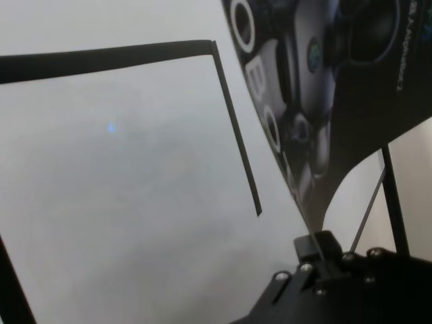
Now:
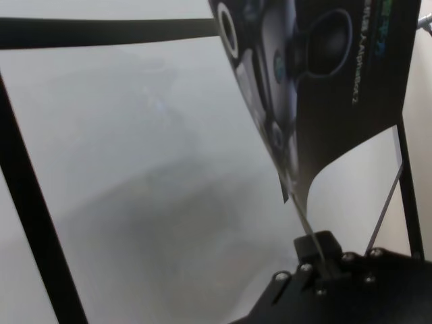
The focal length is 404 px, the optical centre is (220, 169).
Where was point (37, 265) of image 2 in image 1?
out of view
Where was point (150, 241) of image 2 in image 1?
[112, 263]
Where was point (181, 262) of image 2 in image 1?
[146, 281]
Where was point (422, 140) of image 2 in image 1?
[403, 142]
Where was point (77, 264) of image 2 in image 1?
[34, 291]
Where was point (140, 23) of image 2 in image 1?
[97, 50]
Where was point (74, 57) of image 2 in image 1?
[27, 87]
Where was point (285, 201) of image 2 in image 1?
[257, 212]
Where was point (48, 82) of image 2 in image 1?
[0, 113]
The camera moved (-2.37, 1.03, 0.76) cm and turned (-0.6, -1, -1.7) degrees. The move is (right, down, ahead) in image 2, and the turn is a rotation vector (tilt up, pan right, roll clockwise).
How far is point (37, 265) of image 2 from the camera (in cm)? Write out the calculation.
In image 1: out of view, so can't triangulate
Depth: about 20.7 cm
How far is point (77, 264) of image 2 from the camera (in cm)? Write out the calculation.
In image 1: (34, 291)
Lens distortion: small
With the camera's turn undone = (34, 291) rotated by (0.6, 1, 1.7) degrees = (40, 280)
Shift in x = 40 - 77 = -37 px
Pixels from centre = 40 - 220 = -180 px
Depth = (focal length * move right - pixels from centre * move ahead) / shift = (404 * (-2.37) - (-180) * 0.76) / (-37) = (-957.48 - (-136.8)) / (-37) = -820.68 / (-37) = 22.2 cm
